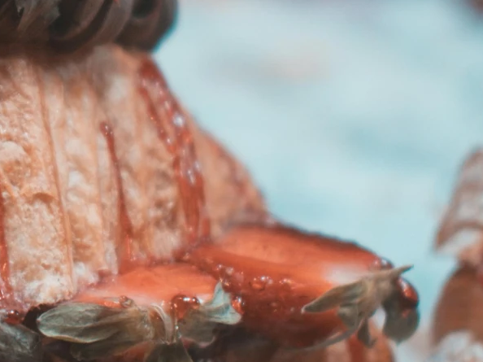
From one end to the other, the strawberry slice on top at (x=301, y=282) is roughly 3 cm.
